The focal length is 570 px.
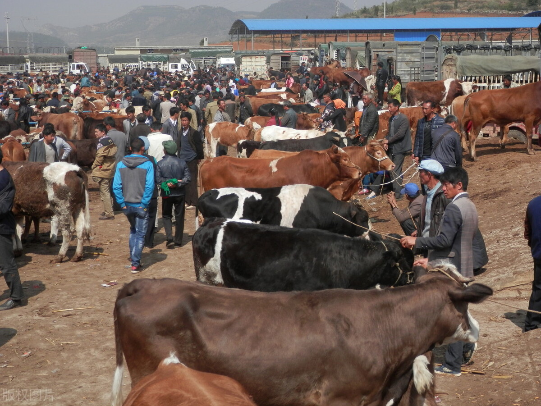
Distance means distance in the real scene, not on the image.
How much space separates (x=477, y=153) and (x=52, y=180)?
32.7ft

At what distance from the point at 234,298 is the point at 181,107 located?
36.4ft

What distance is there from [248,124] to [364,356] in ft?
45.0

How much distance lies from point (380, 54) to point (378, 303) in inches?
908

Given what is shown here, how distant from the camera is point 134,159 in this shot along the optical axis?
8.51m

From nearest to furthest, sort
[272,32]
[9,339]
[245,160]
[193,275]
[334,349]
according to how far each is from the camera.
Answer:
[334,349] → [9,339] → [193,275] → [245,160] → [272,32]

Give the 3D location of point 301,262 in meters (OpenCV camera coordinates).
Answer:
(0.30, 0.58, 5.55)

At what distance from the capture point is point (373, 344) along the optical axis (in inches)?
151

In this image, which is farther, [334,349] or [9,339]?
[9,339]

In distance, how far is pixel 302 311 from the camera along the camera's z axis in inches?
155

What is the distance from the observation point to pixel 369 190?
1311 centimetres

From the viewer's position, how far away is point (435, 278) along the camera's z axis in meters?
4.11

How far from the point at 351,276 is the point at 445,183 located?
4.10 ft

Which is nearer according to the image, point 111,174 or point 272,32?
point 111,174

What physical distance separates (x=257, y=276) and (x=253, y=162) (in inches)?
178

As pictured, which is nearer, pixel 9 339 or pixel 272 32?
pixel 9 339

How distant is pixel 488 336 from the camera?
5.94 meters

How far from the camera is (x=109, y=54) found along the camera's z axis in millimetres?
75438

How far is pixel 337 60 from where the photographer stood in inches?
1544

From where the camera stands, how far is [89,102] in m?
23.9

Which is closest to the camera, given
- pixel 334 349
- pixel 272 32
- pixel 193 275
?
pixel 334 349

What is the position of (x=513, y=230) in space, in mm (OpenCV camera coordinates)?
(3635, 411, 8555)

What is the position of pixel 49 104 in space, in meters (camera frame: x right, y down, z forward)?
(-8.03, -3.59, 20.80)
